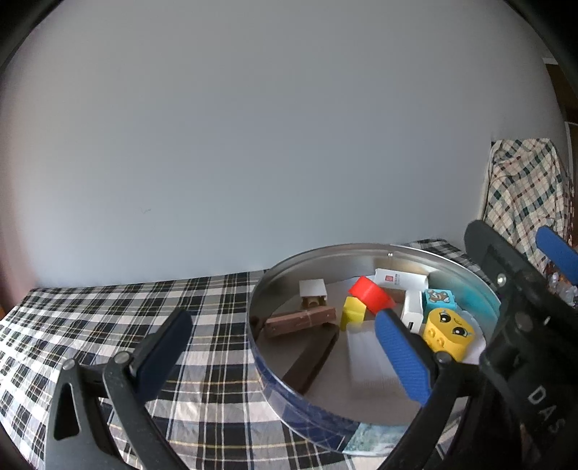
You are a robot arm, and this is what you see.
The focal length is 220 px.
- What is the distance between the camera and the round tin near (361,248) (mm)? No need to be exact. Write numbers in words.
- Three hundred four millimetres.
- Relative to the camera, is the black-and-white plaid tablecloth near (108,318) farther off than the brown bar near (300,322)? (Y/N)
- Y.
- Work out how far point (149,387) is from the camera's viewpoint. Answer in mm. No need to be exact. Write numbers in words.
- Fifty-seven millimetres.
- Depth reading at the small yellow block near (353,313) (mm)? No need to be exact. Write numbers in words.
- Two hundred fifteen millimetres.
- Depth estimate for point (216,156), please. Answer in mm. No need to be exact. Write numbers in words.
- Three hundred twenty-two millimetres.
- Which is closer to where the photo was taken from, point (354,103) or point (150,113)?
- Point (150,113).
